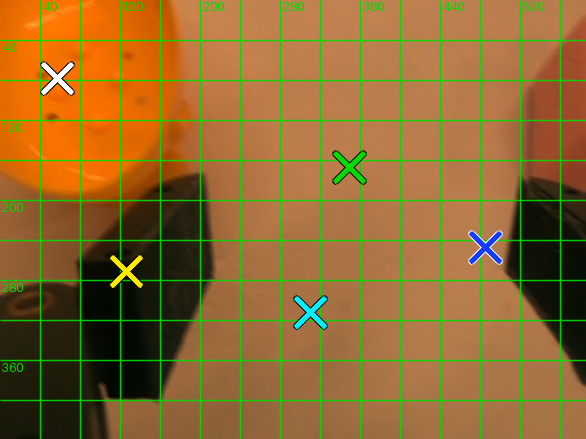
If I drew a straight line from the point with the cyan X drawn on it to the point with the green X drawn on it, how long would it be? about 6.7 cm
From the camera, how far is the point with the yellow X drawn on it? about 7.5 cm
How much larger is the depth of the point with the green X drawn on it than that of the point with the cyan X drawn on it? about 2.9 cm
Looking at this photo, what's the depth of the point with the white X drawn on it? about 18.5 cm
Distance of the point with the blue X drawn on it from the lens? about 19.3 cm
